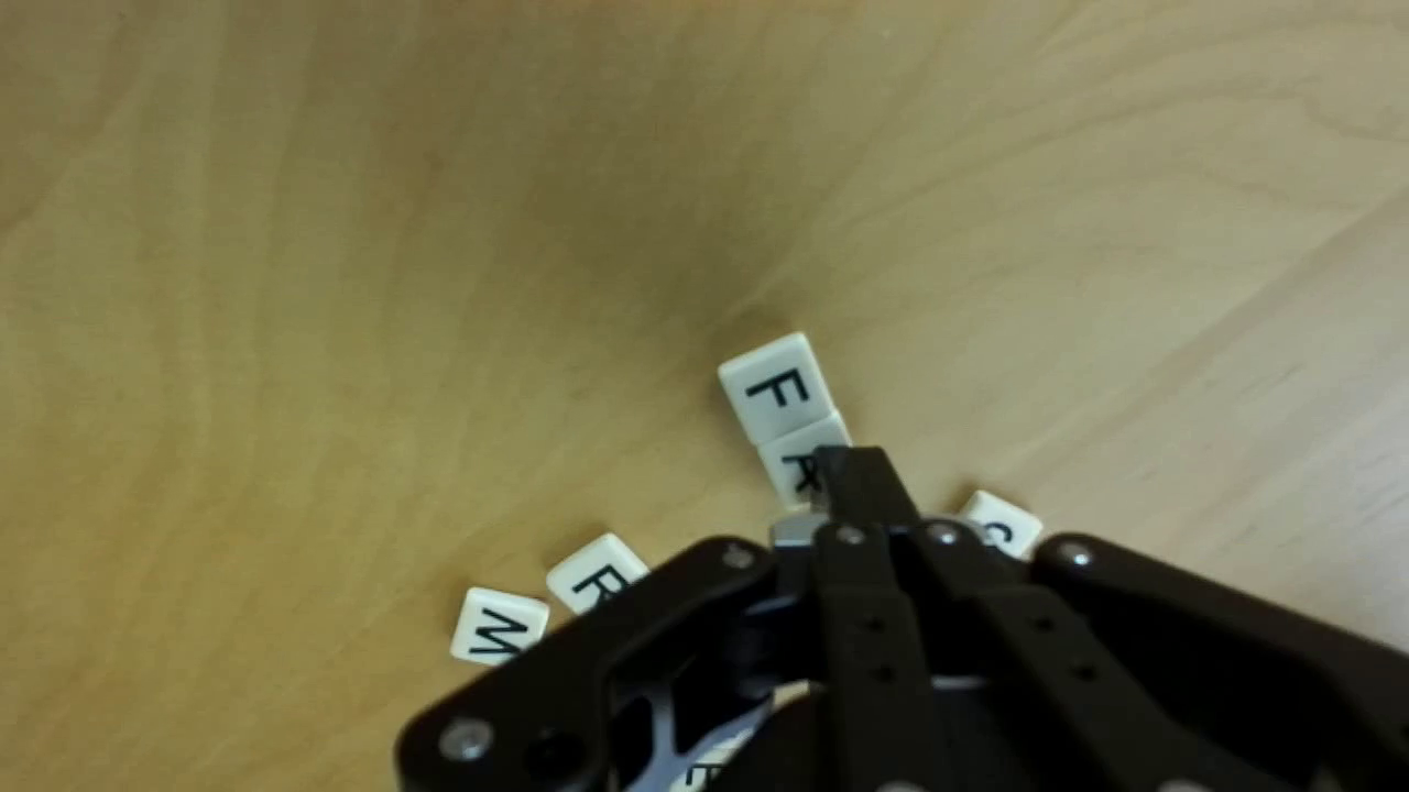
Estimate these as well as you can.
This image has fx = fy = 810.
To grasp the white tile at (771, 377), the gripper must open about 18 mm.
